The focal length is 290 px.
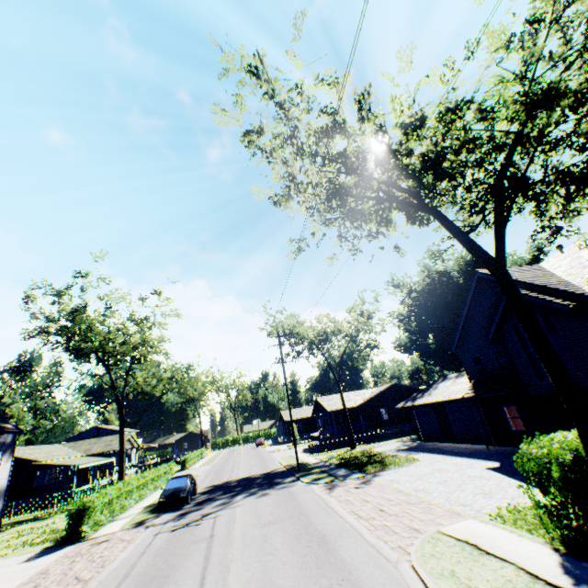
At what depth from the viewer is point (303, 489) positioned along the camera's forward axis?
17969mm

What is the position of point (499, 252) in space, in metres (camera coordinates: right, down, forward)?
(6.94, -1.41, 9.93)

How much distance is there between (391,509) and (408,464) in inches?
372

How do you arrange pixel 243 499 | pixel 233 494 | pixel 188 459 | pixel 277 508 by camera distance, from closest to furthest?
pixel 277 508 < pixel 243 499 < pixel 233 494 < pixel 188 459

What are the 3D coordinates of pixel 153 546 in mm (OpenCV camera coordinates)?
(-5976, 10756, 12539)

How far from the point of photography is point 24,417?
57500 millimetres

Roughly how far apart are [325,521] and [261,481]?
519 inches

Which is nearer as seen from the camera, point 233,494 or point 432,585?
point 432,585

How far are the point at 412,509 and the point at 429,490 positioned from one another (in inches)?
110

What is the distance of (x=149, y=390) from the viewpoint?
3688 cm

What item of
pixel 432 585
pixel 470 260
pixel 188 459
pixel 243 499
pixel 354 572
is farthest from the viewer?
pixel 470 260

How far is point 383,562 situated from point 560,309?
45.5 ft

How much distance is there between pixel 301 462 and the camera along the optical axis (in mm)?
28859

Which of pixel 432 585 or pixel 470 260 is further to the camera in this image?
pixel 470 260

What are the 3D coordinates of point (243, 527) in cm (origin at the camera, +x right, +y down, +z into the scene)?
(-219, 1023, 1286)

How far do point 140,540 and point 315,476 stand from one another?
11359mm

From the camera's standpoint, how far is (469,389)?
2153 centimetres

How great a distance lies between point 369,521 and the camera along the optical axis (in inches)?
430

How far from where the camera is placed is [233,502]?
17938 mm

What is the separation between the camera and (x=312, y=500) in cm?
1516

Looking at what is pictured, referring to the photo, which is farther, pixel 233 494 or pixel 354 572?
pixel 233 494

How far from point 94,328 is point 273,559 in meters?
31.8

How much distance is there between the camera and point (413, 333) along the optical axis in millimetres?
54281
